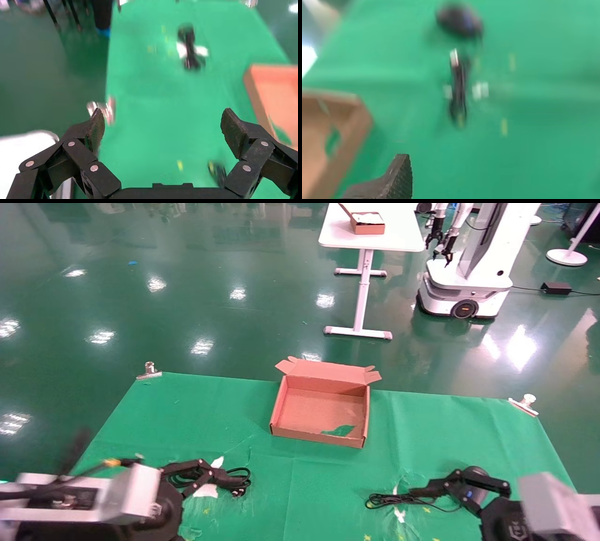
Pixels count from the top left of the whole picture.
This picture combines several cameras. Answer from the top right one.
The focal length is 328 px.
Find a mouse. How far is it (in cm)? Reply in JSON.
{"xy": [459, 20], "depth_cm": 60.3}
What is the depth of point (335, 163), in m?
0.454
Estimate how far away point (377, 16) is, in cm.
71.0
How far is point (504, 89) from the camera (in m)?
0.543
